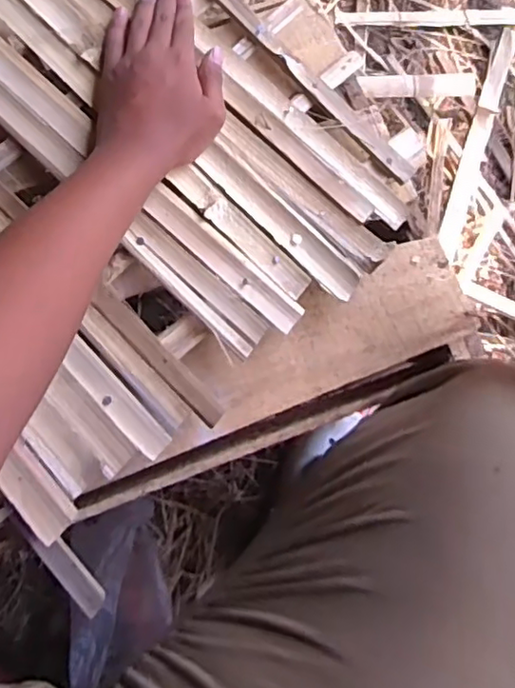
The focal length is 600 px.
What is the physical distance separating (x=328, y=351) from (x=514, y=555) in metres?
0.174

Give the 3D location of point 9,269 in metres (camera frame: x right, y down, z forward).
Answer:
(-0.135, -0.042, 0.314)

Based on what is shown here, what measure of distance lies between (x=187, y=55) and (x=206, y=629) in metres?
0.430

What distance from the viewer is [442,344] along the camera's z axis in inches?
20.70

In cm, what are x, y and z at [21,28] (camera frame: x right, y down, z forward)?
(-21.2, -28.0, 45.9)

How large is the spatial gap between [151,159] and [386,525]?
0.289 m

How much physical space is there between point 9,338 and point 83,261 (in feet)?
0.237

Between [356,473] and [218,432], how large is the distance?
0.349ft

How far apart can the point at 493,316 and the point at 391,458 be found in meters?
0.519

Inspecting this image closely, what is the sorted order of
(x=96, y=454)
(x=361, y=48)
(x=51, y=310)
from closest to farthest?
(x=51, y=310)
(x=96, y=454)
(x=361, y=48)

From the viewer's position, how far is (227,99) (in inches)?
18.71

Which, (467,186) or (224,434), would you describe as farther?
(467,186)

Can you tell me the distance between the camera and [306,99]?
0.493 meters

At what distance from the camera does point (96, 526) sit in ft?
2.288

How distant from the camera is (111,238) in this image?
39.0 centimetres

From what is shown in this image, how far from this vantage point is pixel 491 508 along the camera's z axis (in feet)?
1.379

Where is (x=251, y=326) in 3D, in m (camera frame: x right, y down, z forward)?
(-0.007, -0.021, 0.469)

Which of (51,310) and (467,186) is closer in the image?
(51,310)

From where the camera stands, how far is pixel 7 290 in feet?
1.013

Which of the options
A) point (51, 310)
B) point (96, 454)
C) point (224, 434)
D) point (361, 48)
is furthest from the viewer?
point (361, 48)

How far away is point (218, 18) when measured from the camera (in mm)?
494

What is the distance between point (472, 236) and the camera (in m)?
0.882
